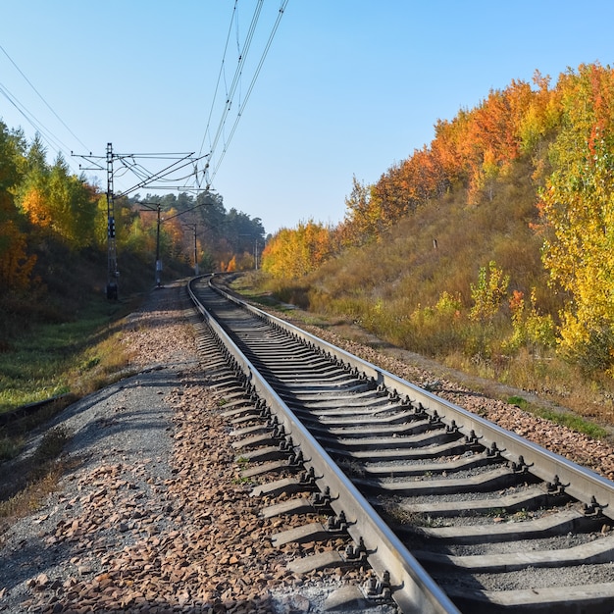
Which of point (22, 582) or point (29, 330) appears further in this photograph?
point (29, 330)

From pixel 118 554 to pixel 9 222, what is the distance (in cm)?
2576

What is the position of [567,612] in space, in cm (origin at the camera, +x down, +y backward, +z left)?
(154, -308, -131)

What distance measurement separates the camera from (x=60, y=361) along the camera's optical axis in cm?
1700

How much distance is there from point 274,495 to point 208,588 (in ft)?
4.70

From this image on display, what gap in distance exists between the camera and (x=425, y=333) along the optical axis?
14.6 metres

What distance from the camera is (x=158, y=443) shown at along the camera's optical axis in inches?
262

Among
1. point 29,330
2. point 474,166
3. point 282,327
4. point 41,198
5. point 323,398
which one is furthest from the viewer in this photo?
point 474,166

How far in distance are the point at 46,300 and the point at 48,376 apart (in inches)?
608

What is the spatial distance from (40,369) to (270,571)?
13704 millimetres

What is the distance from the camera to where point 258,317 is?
19.8 m

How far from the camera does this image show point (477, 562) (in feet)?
11.7

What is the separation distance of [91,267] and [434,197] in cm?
2949

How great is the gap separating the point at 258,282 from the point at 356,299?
30605mm

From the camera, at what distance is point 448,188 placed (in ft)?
171

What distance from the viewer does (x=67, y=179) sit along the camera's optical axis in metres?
45.4

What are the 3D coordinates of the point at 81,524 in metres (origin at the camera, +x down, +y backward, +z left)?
(1.67, -4.69, 1.73)

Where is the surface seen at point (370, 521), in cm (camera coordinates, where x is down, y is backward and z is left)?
(130, -371, -38)

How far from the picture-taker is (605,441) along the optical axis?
6.48 m

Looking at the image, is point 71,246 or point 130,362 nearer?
point 130,362

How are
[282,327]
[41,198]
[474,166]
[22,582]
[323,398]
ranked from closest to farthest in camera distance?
[22,582]
[323,398]
[282,327]
[41,198]
[474,166]

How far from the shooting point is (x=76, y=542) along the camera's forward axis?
4387 millimetres
